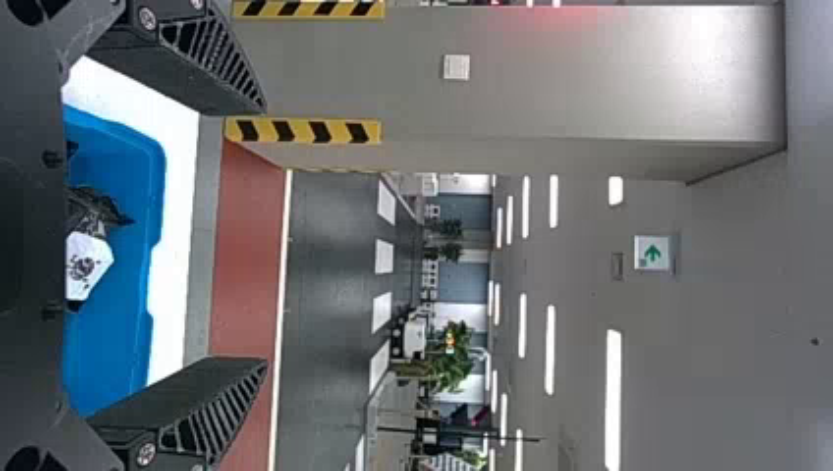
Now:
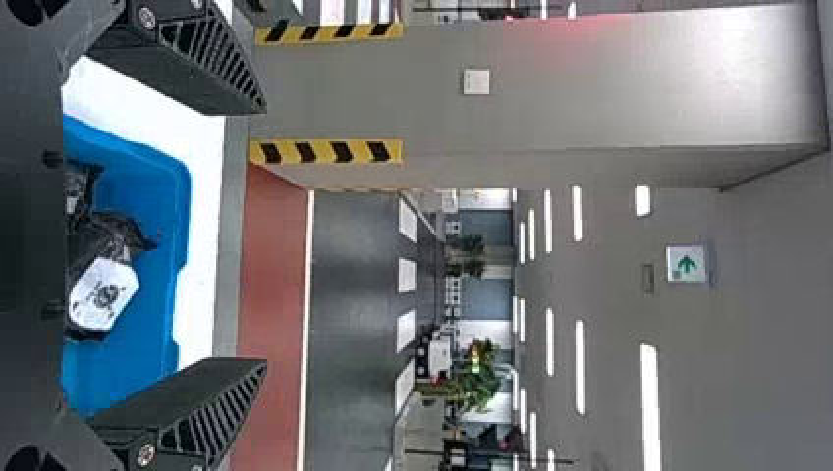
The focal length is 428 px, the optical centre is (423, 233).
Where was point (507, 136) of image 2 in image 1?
[485, 122]
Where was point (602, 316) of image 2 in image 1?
[572, 302]
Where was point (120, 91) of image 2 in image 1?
[94, 68]
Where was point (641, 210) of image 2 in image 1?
[613, 200]
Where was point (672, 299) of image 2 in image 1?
[639, 286]
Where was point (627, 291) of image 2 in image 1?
[597, 278]
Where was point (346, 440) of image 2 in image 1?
[320, 417]
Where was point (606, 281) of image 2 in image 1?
[578, 268]
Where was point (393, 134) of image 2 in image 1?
[373, 115]
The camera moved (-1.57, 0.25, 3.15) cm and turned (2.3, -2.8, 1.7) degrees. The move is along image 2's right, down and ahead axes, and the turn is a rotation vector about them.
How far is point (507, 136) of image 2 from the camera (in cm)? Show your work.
In image 1: (485, 122)
Lens distortion: small
With the camera's turn undone = (485, 122) rotated by (-2.3, 2.8, -1.7) degrees = (503, 137)
Parallax in x = 503 - 507 = -4 px, too small to triangulate
Estimated depth: about 200.9 cm
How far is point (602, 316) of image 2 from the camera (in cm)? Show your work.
In image 1: (572, 302)
Lens distortion: small
With the camera's turn undone = (572, 302) rotated by (-2.3, 2.8, -1.7) degrees = (599, 316)
Parallax in x = 599 - 602 = -3 px, too small to triangulate
Estimated depth: about 507.4 cm
